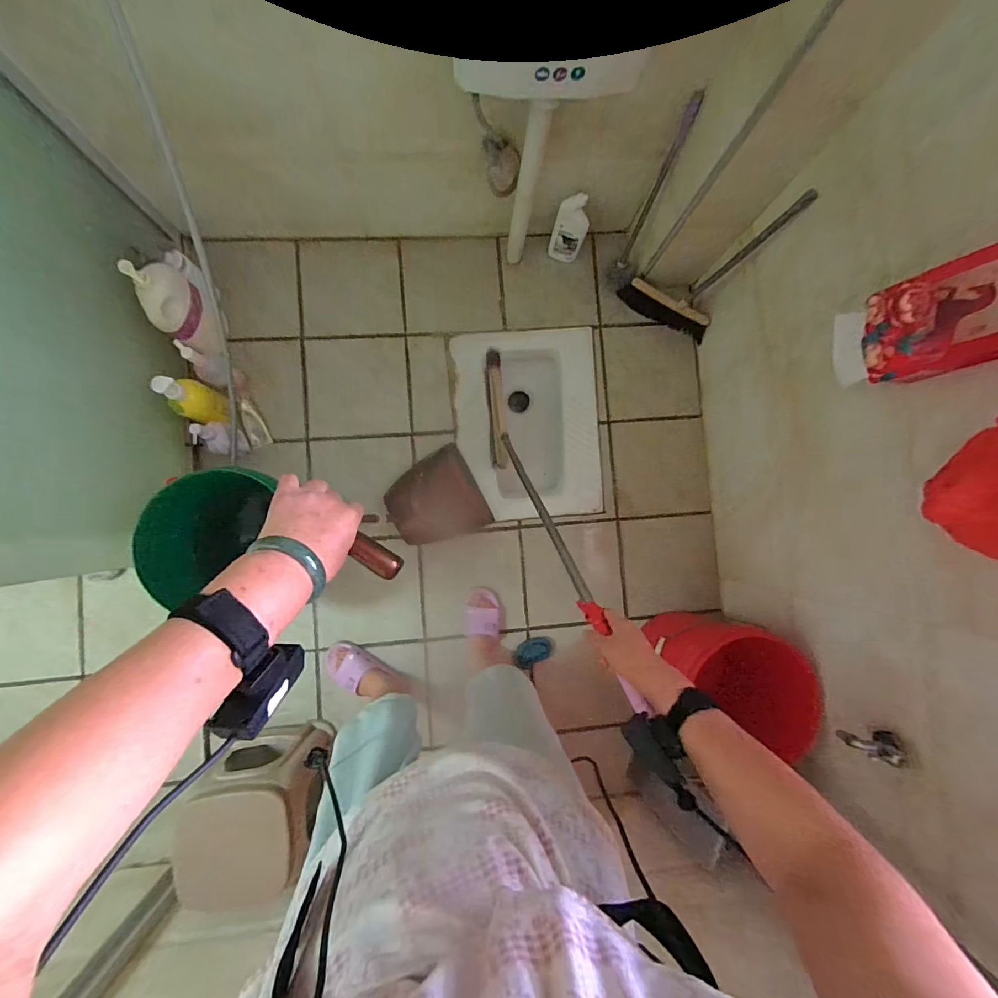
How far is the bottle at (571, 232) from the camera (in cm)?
120.7
